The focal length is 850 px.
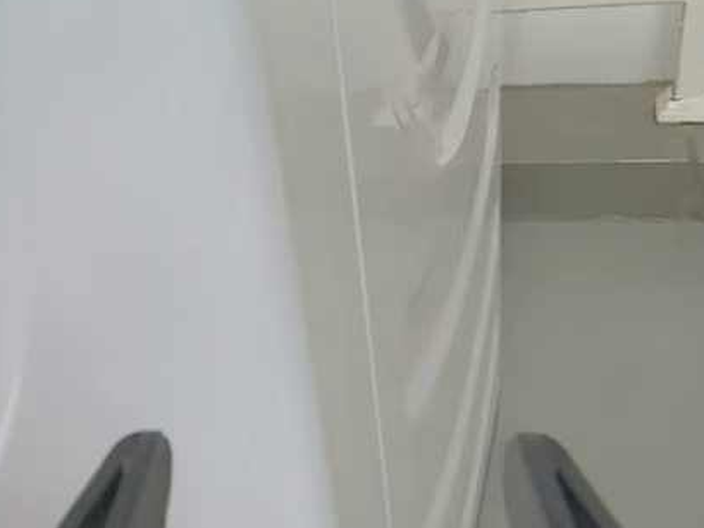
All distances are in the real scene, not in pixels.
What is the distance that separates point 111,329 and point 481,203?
1.159 feet

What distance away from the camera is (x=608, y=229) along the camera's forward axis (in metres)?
1.017

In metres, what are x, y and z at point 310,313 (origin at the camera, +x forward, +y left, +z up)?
(0.208, 0.011, -0.012)

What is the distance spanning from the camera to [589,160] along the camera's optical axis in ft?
3.355

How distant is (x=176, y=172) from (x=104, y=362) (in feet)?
0.209

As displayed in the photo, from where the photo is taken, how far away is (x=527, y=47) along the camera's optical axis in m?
1.188

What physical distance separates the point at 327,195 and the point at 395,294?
0.085 m

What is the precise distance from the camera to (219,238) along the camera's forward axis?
19.4 cm

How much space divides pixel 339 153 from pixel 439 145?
0.539 ft

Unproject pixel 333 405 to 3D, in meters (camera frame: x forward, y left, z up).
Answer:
(0.228, 0.006, -0.039)

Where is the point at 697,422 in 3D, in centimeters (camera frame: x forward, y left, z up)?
(71.7, -29.2, -13.4)

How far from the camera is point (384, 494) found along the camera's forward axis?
0.953ft

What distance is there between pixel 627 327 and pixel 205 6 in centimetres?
74.7

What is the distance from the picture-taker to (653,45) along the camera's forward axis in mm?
1149

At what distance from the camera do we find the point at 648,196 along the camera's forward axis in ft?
3.330

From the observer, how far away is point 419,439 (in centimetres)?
35.7

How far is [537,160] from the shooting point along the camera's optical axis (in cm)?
103.9

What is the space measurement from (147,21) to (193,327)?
7.3 centimetres
